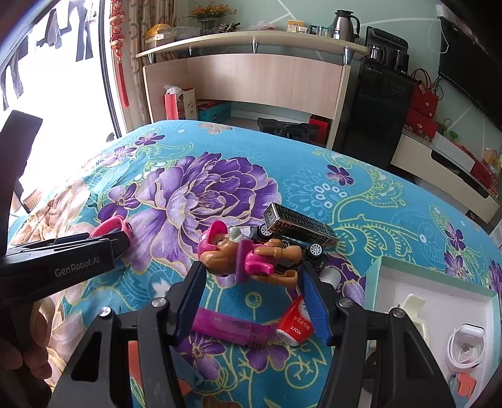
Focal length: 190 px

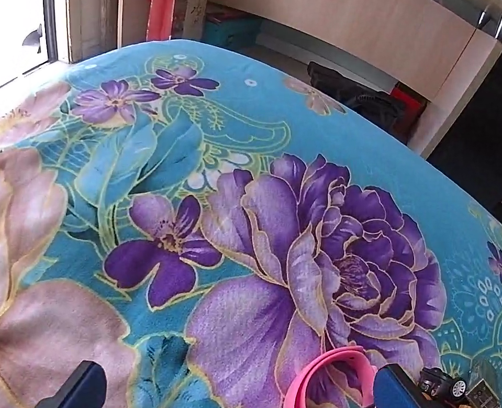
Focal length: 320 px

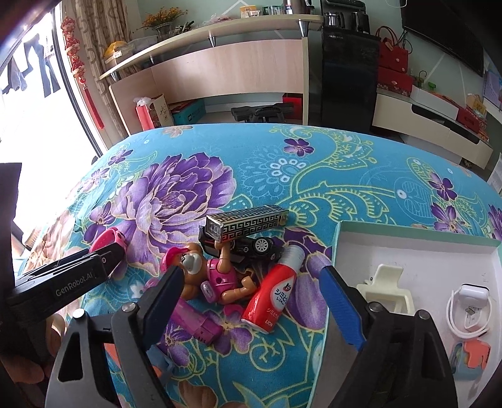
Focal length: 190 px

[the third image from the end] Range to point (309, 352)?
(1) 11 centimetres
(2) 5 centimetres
(1)
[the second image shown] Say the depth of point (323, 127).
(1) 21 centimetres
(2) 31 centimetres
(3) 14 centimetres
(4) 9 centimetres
(2)
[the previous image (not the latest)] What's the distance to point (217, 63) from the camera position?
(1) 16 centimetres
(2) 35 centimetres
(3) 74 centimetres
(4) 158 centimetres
(2)
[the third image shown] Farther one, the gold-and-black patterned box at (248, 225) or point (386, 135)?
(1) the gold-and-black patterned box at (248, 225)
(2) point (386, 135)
(2)
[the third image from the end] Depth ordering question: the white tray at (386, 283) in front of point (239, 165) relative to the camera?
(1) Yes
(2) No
(1)
